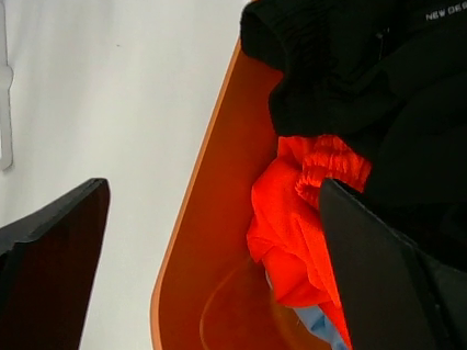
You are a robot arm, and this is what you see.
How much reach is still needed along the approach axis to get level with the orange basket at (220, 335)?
roughly 0.5 cm

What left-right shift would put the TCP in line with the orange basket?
0.4 cm right

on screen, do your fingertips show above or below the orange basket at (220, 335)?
above

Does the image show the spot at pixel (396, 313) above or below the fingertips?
below

